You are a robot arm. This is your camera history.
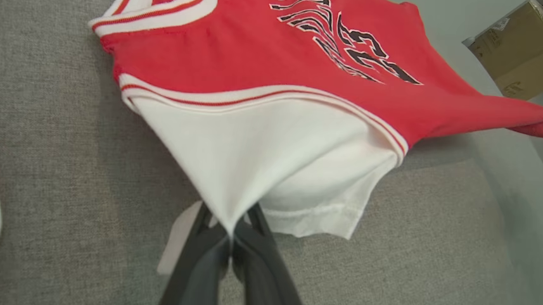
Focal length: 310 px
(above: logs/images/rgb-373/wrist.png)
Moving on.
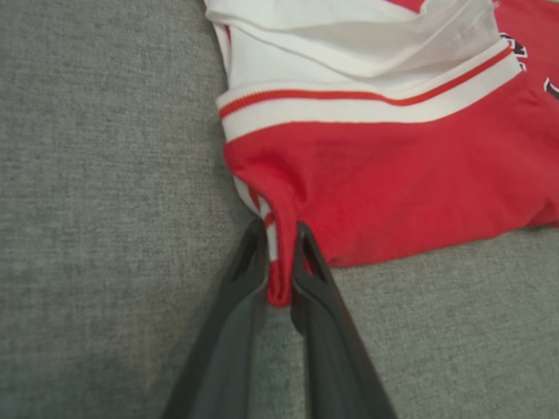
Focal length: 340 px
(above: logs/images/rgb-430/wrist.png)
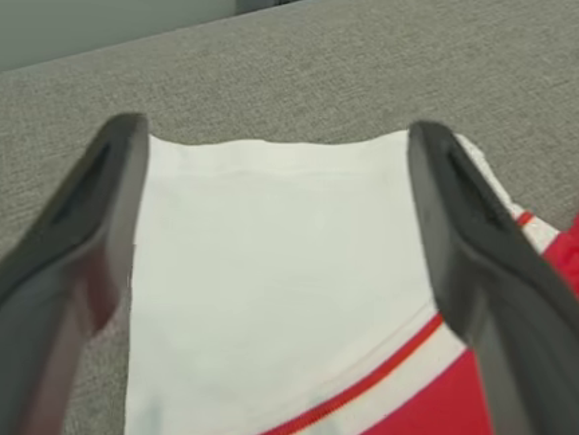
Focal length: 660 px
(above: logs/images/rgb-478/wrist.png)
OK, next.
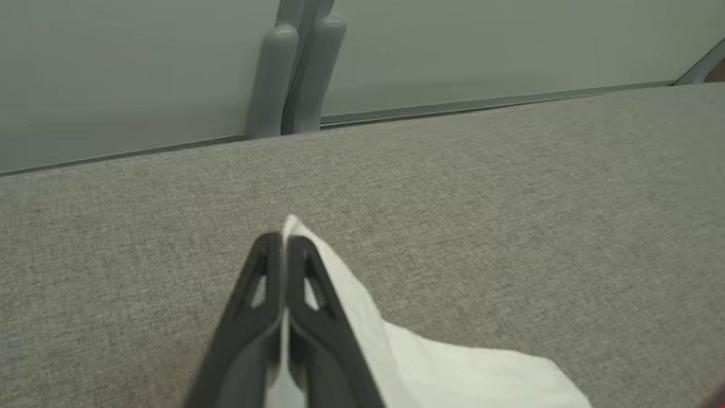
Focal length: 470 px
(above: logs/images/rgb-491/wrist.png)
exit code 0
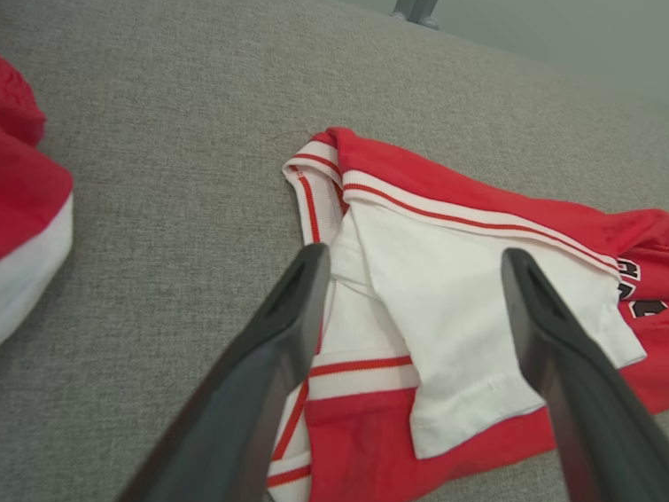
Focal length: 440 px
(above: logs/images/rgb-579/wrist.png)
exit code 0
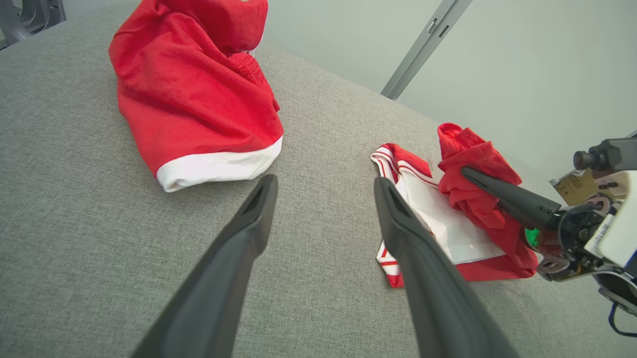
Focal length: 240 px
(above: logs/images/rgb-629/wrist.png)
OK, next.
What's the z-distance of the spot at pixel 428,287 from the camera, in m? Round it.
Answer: About 0.06 meters from the camera.
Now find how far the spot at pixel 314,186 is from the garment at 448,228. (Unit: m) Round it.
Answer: ~0.16 meters
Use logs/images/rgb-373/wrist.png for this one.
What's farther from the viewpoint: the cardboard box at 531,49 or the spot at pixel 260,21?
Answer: The cardboard box at 531,49 is the more distant one.
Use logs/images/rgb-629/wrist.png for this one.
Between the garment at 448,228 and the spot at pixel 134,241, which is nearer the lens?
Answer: Pretty sure it's the spot at pixel 134,241.
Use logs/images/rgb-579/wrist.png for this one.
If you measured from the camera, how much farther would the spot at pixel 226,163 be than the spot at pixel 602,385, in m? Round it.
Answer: 0.14 meters farther.
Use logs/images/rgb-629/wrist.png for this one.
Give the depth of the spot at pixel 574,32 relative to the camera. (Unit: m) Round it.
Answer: Roughly 0.59 meters from the viewpoint.
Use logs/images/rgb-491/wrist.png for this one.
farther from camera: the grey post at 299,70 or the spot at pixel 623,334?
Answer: The grey post at 299,70, I'd say.
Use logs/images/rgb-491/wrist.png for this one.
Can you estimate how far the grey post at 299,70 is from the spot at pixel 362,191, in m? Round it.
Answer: Around 0.32 meters, point to point.
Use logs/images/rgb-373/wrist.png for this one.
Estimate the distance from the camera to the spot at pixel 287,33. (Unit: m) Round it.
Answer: Maybe 0.24 meters.
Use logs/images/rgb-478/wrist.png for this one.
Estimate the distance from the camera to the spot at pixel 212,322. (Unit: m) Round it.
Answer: The depth is 0.20 meters.
